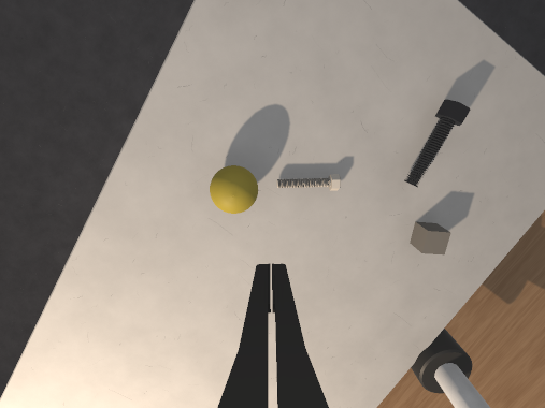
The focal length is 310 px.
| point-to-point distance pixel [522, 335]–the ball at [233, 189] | 0.599 meters |
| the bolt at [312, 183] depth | 0.390 meters |
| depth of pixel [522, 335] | 0.559 meters |
